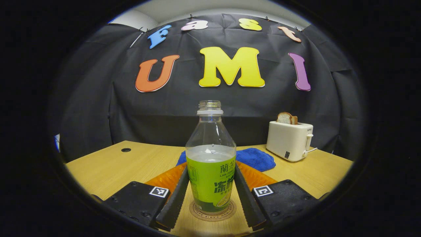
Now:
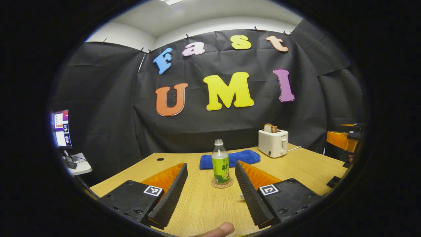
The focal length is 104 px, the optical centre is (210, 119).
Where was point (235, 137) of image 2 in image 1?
[235, 128]
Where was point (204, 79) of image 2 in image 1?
[201, 50]
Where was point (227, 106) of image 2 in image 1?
[228, 83]
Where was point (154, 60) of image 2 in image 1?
[149, 37]
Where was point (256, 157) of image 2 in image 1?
[269, 161]
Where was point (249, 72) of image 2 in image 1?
[259, 49]
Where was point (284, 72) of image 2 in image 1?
[300, 58]
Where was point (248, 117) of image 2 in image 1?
[255, 102]
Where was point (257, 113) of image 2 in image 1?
[267, 98]
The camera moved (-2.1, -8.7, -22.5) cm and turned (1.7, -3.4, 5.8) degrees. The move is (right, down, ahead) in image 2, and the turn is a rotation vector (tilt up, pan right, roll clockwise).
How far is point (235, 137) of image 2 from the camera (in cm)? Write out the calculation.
Same point in image 1: (235, 128)
Lens distortion: small
With the camera's turn undone = (235, 128) rotated by (-1.7, 3.4, -5.8) degrees = (243, 128)
Parallax in y = 128 - 137 = -9 px, too small to triangulate
Depth by eye: about 68.0 cm
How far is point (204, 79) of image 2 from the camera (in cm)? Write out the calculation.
Same point in image 1: (201, 50)
Lens distortion: too large to triangulate
Depth by eye: about 69.5 cm
